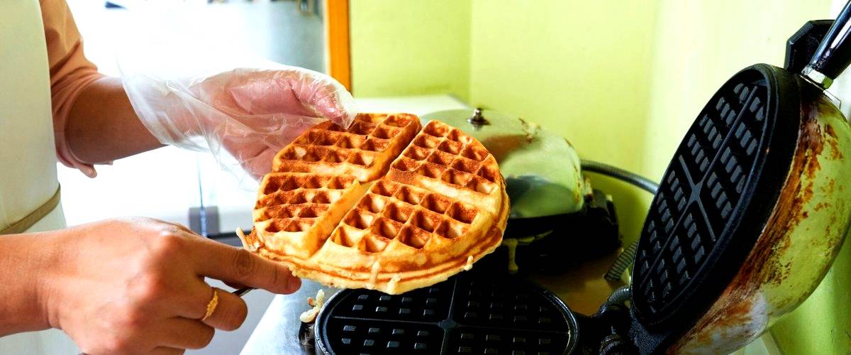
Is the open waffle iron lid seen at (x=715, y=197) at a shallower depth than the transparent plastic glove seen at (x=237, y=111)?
Yes.
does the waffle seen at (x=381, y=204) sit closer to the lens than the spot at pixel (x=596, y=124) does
Yes.
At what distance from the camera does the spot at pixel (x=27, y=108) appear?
~28.2 inches.
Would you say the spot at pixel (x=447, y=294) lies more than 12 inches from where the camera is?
Yes.
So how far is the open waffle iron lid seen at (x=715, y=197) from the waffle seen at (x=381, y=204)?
~9.9 inches.
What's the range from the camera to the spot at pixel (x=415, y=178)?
~28.1 inches.
